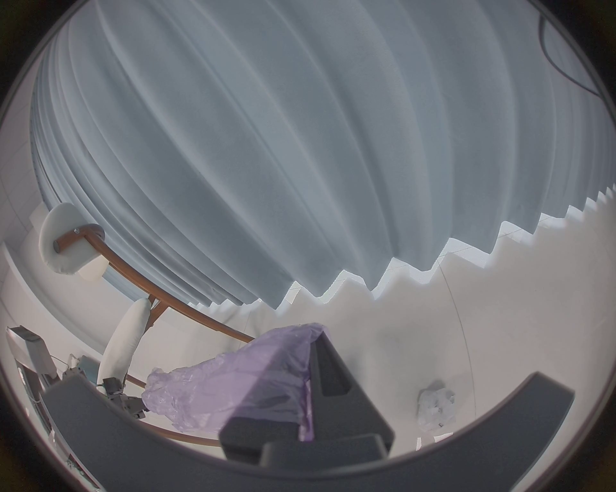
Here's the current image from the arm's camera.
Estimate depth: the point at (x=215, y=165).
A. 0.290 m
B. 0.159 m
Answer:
A
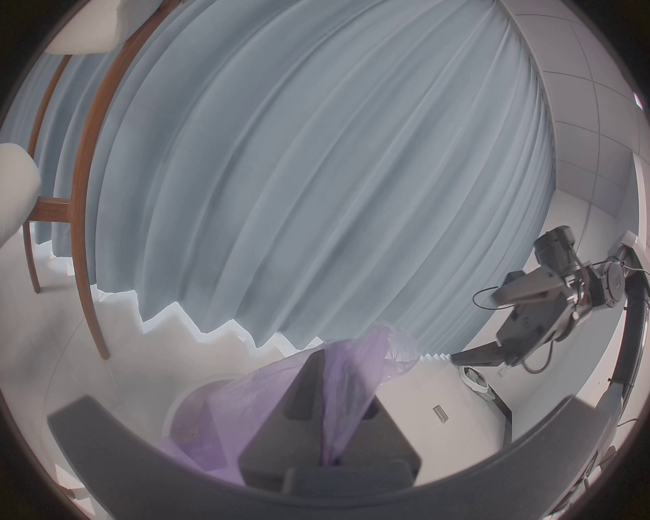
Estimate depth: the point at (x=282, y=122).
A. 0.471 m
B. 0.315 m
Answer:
B
